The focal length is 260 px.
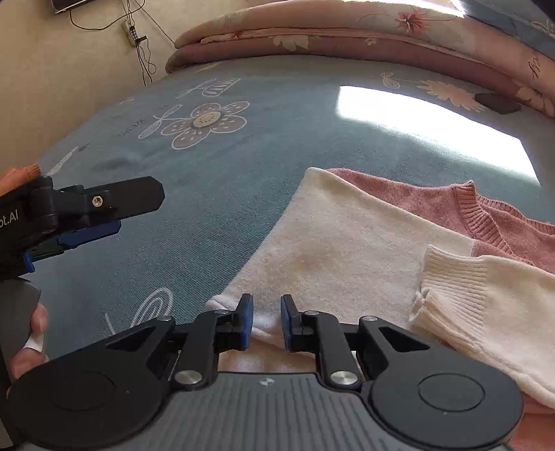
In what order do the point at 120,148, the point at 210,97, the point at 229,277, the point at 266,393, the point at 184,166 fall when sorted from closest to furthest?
the point at 266,393
the point at 229,277
the point at 184,166
the point at 120,148
the point at 210,97

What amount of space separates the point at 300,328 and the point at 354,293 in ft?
0.26

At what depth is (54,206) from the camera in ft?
0.23

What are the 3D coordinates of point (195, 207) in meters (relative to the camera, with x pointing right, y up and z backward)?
(-0.083, 0.019, -0.261)

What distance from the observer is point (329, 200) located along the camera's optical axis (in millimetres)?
219

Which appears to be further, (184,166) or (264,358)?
(184,166)

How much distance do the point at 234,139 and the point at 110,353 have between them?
33.3 cm

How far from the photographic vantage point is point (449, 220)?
19.7 cm

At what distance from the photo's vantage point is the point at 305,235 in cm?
19.9

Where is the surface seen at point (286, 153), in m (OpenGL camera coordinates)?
(0.010, 0.085, -0.301)

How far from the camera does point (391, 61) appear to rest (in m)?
0.57

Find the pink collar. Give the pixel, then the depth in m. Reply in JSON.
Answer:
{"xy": [481, 206], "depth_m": 0.198}

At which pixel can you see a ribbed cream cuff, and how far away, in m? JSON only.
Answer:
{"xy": [453, 280], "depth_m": 0.150}

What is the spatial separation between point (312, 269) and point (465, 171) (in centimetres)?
21.8

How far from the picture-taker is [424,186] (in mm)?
232

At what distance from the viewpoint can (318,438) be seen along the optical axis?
3.8cm

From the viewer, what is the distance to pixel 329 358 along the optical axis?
0.07m

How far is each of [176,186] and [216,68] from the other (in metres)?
0.68

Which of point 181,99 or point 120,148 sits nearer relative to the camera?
point 120,148
